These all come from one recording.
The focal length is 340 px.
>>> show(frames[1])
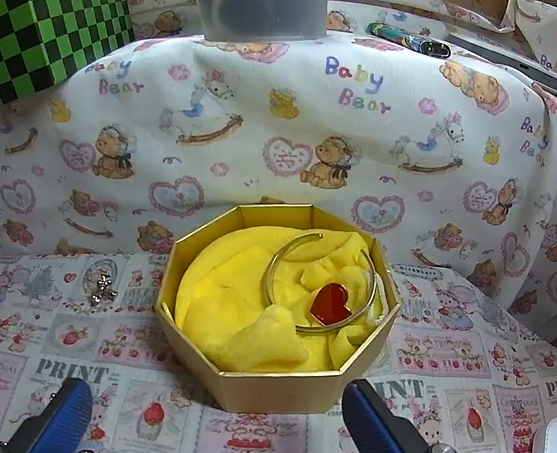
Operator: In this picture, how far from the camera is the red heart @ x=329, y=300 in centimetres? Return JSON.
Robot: {"answer_cm": 16.9}
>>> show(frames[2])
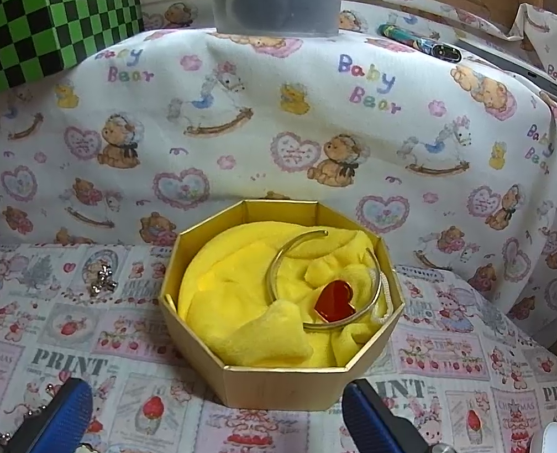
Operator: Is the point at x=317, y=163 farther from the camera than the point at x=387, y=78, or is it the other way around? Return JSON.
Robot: {"answer": "point at x=317, y=163"}
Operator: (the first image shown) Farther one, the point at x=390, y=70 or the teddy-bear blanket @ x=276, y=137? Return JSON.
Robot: {"answer": "teddy-bear blanket @ x=276, y=137"}
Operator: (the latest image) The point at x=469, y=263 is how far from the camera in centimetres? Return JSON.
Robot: {"answer_cm": 23.5}
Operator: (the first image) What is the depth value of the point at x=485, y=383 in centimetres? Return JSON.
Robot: {"answer_cm": 16.0}
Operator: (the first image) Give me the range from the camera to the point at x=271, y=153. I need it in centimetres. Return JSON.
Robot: {"answer_cm": 19.4}
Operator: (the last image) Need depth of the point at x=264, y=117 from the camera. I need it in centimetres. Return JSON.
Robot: {"answer_cm": 18.1}
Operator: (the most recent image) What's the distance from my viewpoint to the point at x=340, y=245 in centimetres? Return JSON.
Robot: {"answer_cm": 19.5}
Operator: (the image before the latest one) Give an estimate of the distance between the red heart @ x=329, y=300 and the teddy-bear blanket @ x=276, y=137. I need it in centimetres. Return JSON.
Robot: {"answer_cm": 9.3}
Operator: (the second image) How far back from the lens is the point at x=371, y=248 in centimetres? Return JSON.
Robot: {"answer_cm": 19.0}
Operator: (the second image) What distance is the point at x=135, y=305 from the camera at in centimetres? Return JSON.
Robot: {"answer_cm": 18.9}
